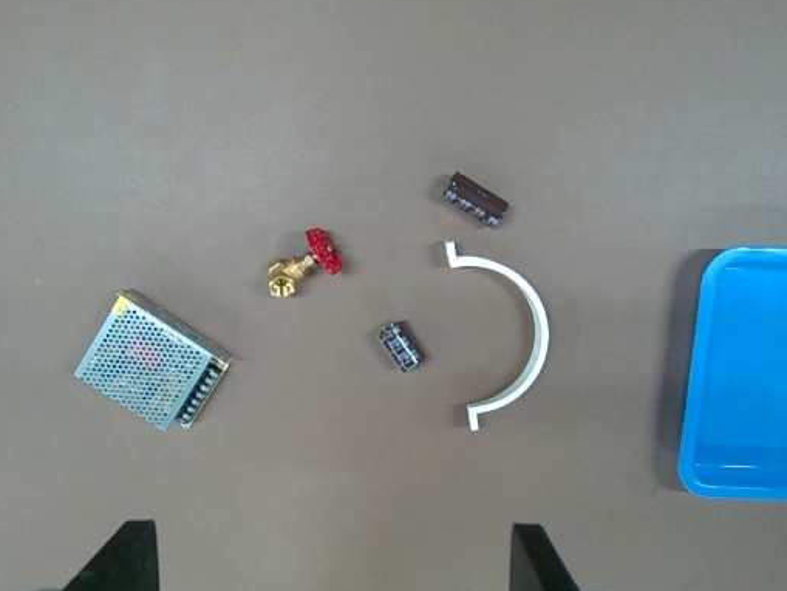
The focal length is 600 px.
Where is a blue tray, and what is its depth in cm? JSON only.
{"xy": [773, 401], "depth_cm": 63.9}
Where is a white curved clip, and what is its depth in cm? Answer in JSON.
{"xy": [537, 361], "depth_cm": 61.4}
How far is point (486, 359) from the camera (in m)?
0.635
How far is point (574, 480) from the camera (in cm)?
65.8
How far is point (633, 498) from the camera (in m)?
0.661
